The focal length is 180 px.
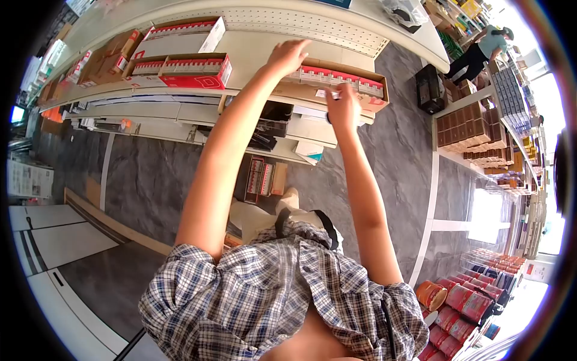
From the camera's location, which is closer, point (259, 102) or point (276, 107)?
point (259, 102)

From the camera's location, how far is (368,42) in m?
0.473

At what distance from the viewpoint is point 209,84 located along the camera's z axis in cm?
45.8

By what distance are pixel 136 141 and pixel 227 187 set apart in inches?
71.78

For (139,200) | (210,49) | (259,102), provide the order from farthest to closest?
(139,200), (210,49), (259,102)

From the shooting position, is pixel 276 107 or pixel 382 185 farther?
pixel 382 185

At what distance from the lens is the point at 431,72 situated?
1.390 m

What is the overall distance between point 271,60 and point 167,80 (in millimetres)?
353

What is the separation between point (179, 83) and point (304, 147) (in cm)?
97.0

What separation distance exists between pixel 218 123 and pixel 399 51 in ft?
9.727

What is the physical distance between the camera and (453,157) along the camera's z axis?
1532 mm

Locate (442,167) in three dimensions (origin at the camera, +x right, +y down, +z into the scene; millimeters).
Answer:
(1837, -82, 1609)

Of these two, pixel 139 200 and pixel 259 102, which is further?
pixel 139 200

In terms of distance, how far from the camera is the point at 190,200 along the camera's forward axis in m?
0.237

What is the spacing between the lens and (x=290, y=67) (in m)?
0.357

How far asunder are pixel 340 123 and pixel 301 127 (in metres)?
0.543

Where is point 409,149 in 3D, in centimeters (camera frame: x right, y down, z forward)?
(125.5, -24.9, 159.2)

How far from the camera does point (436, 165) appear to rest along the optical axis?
158.2 centimetres

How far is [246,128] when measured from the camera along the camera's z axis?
324 millimetres

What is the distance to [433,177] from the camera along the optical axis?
1.606m

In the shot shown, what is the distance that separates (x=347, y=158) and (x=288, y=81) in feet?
0.781

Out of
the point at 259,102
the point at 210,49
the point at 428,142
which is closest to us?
the point at 259,102

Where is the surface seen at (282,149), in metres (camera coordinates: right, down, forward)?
(-0.040, -0.171, 1.278)
